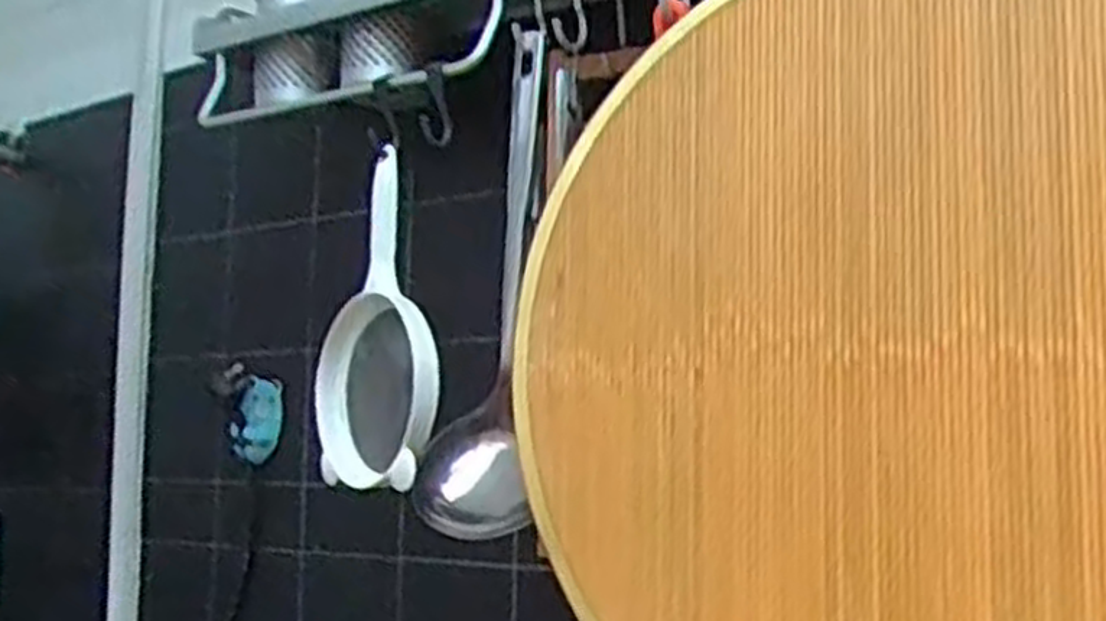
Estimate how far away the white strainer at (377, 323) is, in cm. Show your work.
Opposite edges: (386, 143), (384, 487)
Real size ≈ 22.0 cm
Apparent size = √((386 - 384)² + (487 - 143)²) = 344 px
Focal length ≈ 1140 px
Depth = focal length · real size / apparent size = 1140 · 22.0 / 344 = 72.9 cm
